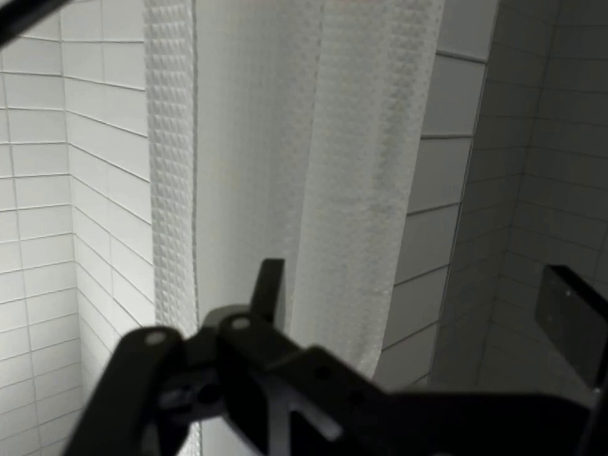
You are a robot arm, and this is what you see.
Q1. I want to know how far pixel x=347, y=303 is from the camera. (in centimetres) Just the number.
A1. 39.7

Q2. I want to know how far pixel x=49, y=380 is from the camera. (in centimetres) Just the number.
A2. 125.0

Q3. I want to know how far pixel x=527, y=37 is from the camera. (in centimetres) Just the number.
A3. 103.1

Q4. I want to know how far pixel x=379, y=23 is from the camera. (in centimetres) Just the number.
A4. 33.8

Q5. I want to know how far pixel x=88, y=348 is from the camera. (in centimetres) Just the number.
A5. 123.0

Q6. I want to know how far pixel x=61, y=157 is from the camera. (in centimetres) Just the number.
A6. 112.7

